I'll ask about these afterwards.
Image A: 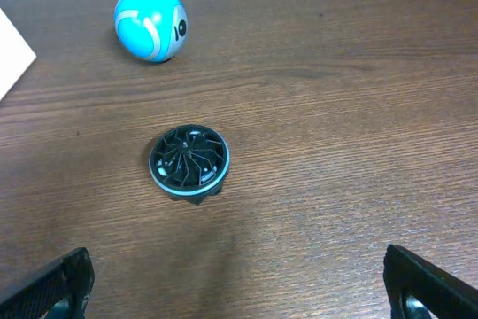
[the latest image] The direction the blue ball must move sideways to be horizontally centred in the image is right.
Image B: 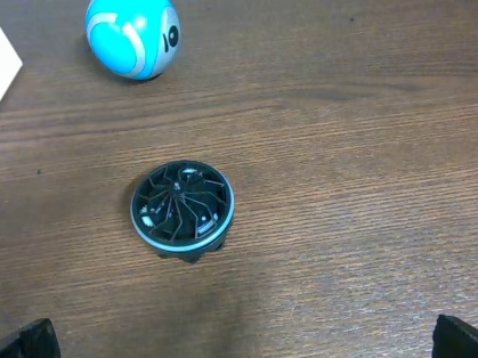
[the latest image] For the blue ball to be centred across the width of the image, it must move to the right.
